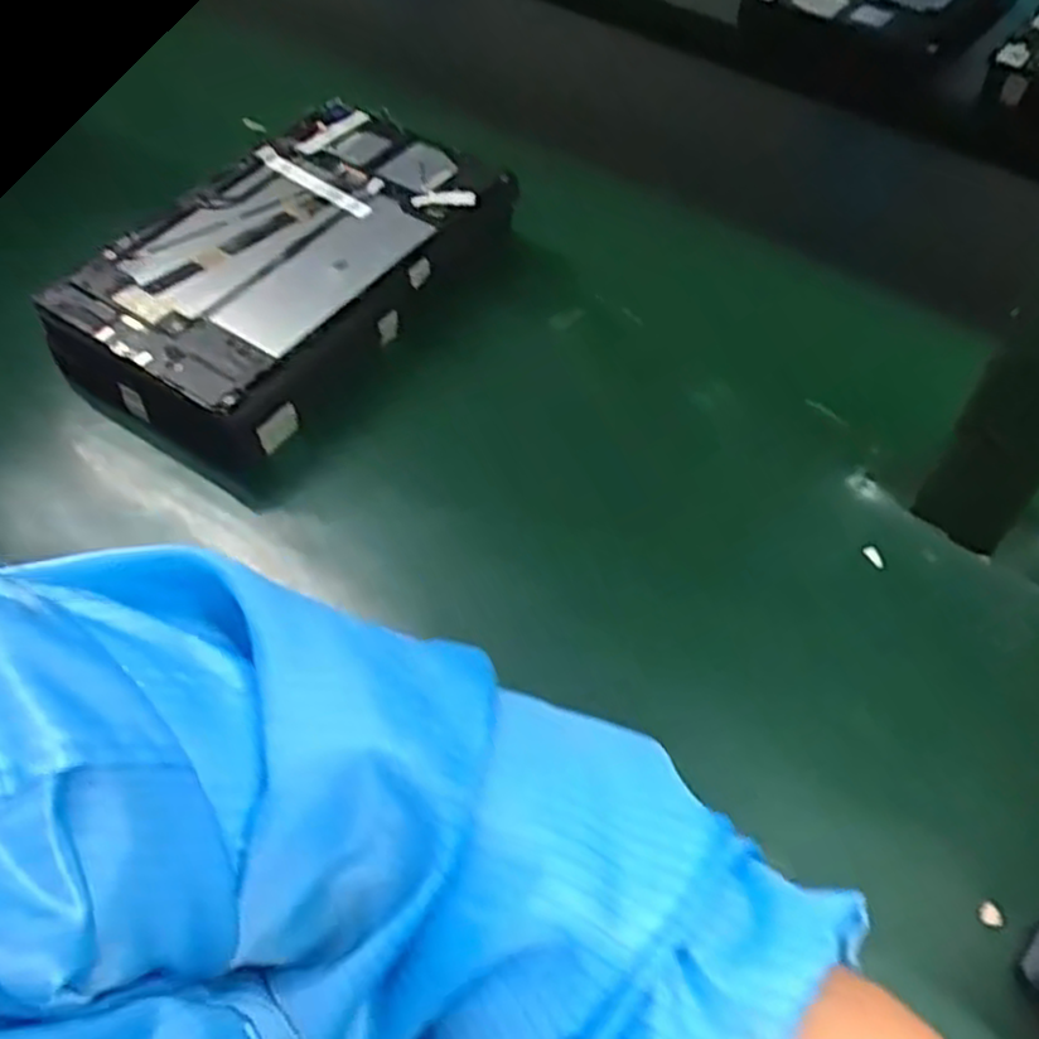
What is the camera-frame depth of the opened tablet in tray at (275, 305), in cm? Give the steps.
Edges: (114, 409), (408, 130)
Physical size across the view ≈ 21.7 cm
Size in the image = √((408 - 114)² + (409 - 130)²) = 405 px
Focal length ≈ 940 px
Depth = focal length × physical size / size in the image = 940 × 21.7 / 405 = 50.4 cm
